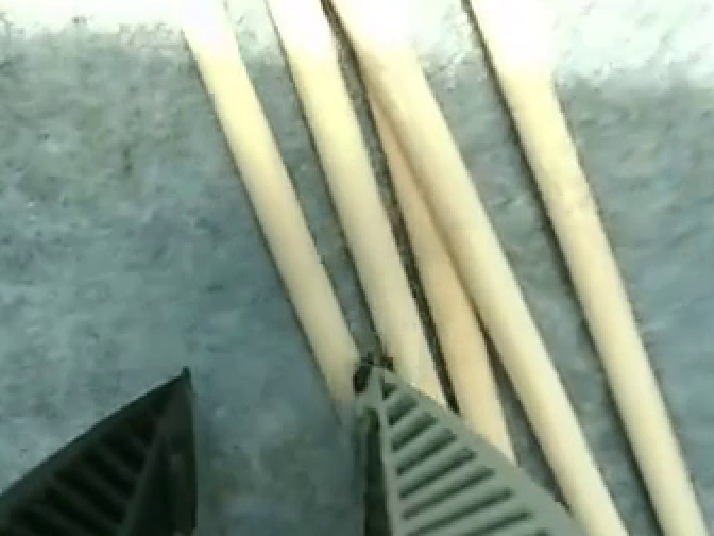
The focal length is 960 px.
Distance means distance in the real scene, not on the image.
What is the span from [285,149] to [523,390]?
45 millimetres

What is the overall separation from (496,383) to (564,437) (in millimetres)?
11

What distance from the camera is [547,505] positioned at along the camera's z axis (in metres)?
0.101

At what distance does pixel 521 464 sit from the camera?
13.7 cm

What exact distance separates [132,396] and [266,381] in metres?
0.018

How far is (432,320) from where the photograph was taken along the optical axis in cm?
12.9

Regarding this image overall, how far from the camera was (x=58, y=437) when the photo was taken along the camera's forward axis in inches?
5.10

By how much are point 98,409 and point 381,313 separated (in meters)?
0.041

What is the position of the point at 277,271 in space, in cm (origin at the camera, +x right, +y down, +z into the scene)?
(-1.0, 0.0, 12.5)

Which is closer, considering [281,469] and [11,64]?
[11,64]

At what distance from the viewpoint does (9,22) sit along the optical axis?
112 mm

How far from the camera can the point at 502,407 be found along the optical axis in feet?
0.439

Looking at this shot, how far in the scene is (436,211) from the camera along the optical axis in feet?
0.400

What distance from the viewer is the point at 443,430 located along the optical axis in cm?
11.2

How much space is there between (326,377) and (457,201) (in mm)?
30

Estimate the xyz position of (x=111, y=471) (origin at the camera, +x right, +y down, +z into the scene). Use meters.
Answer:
(-0.028, 0.024, 0.109)

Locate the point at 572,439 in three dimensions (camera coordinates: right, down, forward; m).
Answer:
(0.029, 0.023, 0.133)

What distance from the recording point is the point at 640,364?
131 millimetres

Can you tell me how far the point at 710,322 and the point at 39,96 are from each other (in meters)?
0.092
